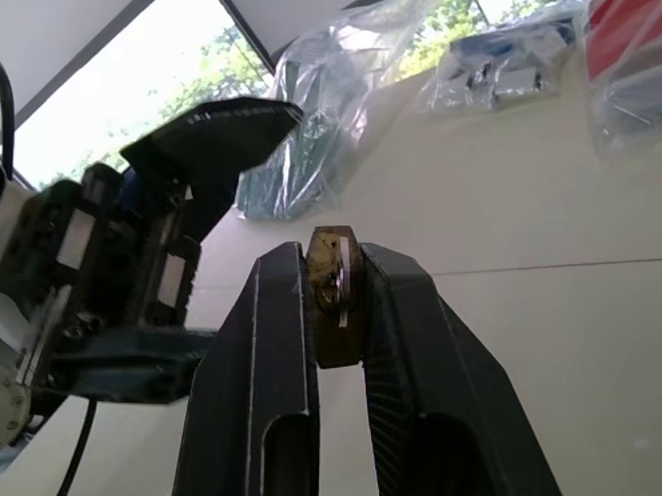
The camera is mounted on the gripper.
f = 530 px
1. Check whether the distance from the camera to the spot at pixel (506, 35) is below 900mm. Return JSON.
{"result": true}
2. Camera-wise, the spot at pixel (52, 364) or the spot at pixel (274, 367), which is closer? Return JSON.
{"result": "spot at pixel (274, 367)"}
3. How far apart, point to point, are the spot at pixel (414, 362) and the spot at pixel (274, 367) in millimetres? A rough figure will do. Return JSON.
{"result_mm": 17}
